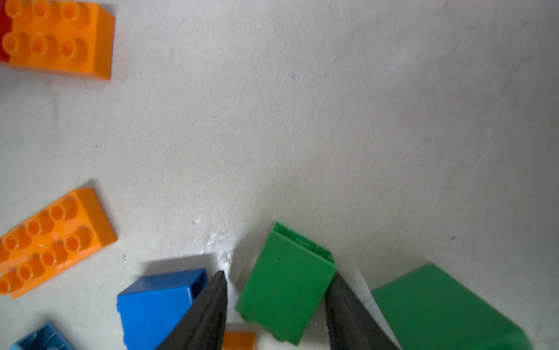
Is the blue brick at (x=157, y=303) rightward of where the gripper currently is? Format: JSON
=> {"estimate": false}
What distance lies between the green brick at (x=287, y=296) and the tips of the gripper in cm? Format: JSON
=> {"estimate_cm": 1.1}
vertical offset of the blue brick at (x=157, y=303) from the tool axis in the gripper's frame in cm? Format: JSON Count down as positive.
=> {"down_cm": 0.4}
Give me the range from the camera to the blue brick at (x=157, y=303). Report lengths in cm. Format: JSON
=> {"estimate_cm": 9.2}
